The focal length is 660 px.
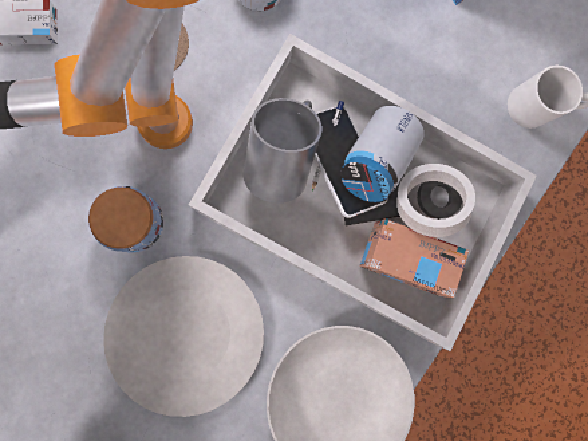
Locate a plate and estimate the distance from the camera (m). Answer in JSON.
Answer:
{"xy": [184, 335], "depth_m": 0.884}

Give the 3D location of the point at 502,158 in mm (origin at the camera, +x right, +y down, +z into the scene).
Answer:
(279, -82, 860)

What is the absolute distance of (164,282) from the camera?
88.0cm

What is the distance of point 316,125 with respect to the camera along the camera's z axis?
776 mm

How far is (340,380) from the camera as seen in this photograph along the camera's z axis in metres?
0.90

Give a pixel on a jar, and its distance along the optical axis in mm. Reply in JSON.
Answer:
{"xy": [382, 153], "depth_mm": 790}

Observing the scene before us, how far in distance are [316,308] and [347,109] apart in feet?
0.93

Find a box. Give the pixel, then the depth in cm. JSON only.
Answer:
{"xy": [414, 258], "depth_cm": 84.0}

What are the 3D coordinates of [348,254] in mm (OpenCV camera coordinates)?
(76, 46, 908)

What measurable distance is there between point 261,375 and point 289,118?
34.6 centimetres

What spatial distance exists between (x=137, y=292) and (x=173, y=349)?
0.289 ft

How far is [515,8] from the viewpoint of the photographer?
0.95 m

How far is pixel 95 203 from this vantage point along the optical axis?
0.79 metres

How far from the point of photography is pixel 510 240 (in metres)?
0.93

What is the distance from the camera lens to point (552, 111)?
33.40 inches

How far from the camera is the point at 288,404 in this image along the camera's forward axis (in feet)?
2.89

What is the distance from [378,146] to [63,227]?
0.43m
